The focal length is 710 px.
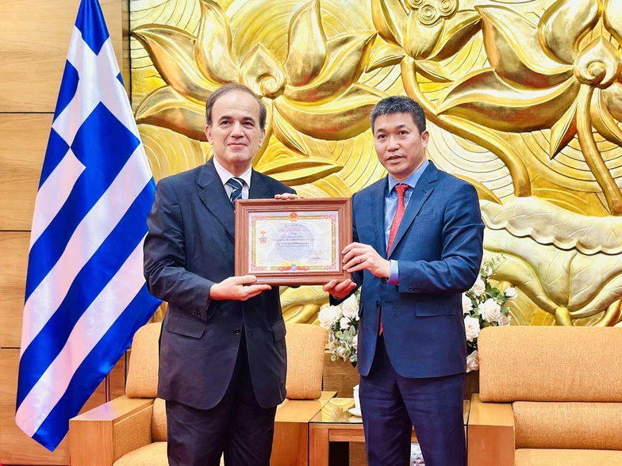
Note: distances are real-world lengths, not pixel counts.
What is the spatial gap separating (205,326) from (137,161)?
1877mm

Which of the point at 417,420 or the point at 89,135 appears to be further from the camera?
the point at 89,135

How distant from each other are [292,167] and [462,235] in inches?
70.7

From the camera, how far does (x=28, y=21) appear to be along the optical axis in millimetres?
4004

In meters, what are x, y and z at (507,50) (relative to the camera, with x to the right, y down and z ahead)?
(1.03, -0.96, 3.68)

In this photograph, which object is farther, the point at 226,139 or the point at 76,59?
the point at 76,59

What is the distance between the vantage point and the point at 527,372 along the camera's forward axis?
10.6ft

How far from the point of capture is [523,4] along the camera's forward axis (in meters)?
3.69

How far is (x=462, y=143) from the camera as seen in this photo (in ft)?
12.3

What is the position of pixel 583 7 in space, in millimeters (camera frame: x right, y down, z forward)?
(1391, -1152, 3600)

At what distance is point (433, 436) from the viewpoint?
2.22 m

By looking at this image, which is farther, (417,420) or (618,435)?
(618,435)

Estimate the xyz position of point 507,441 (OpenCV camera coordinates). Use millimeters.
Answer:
(770, 817, 2766)

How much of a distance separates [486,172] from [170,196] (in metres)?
2.09

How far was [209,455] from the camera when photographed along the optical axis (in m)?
2.11

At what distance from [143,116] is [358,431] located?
7.28ft

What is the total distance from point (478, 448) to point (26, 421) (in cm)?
224

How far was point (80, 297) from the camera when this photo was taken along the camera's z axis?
364 centimetres

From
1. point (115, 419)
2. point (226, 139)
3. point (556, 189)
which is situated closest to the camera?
point (226, 139)

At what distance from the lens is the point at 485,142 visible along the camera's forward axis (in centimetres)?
372

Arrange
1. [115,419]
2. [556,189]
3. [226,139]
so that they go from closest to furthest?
1. [226,139]
2. [115,419]
3. [556,189]

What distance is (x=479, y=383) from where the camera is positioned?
3.36 m

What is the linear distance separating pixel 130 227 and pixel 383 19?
1761mm
